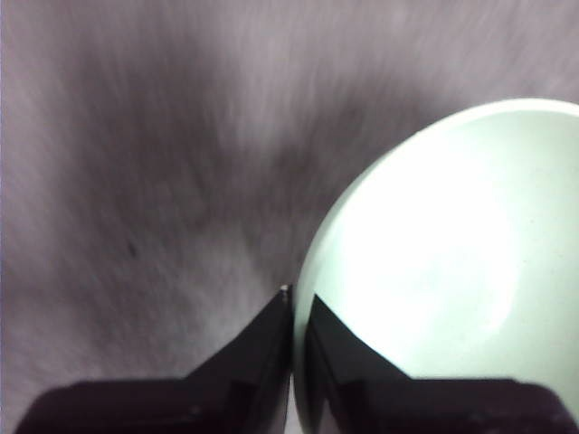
What's the z-distance of point (123, 248) from the camera? Report lengths in cm. Tell me briefly.
Maybe 17.8 centimeters.
What's the camera depth reading for point (287, 213)? Report lengths in cm. Tell me briefly.
Around 19.6 centimeters.
Determine whether point (17, 91) or point (516, 160) is closer to the camera. Tell me briefly.
It's point (516, 160).
Point (419, 35) is how far from the camera? Report lengths in cm. Tell me briefly.
That's 22.5 centimeters.
how about point (534, 372), is it farther than 7.9 centimeters from the camera
(yes/no)
Yes
Depth estimate for point (345, 43), please. Report lengths in cm. Tell me briefly.
Close to 21.4 centimeters.
Give an estimate of the distance between point (419, 35) and point (345, 43). Report lengths in cm. Tell me briefly.
The distance is about 4.4 centimeters.
